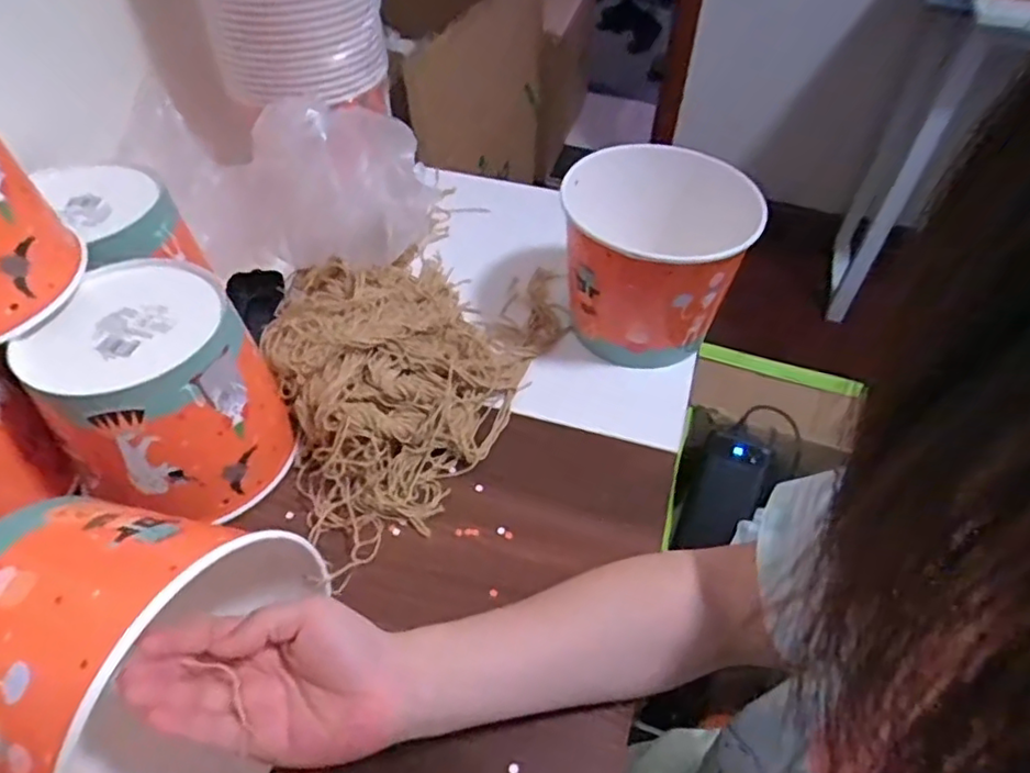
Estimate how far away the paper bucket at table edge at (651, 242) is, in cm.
59.0
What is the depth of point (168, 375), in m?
0.41
